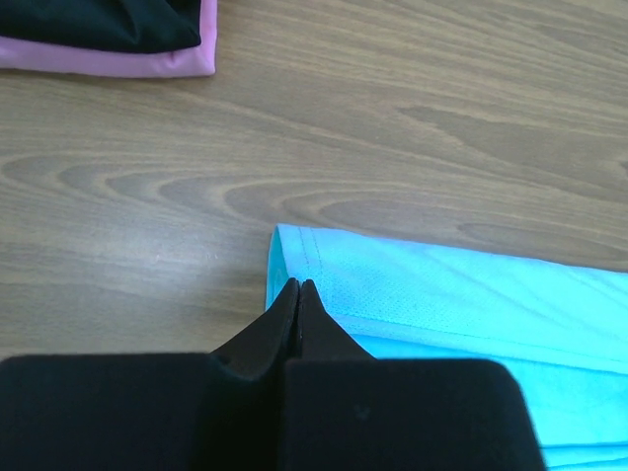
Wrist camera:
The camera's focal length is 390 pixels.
### what's the real distance the point at x=41, y=172 to the point at x=547, y=234
In millimetres, please. Number only.
320

### Measure the point at x=550, y=271 to the point at x=84, y=106, straight line. In millimetres, please. Number only.
305

### Is the point at x=84, y=106 less than 110 mm from the camera?
no

### Please report the distance between the lens and the point at x=431, y=294. In millimetres, please. Number only.
205

### Please tell me the depth of the point at x=41, y=172 as seen from the camera. In millimetres, please. Number only.
204

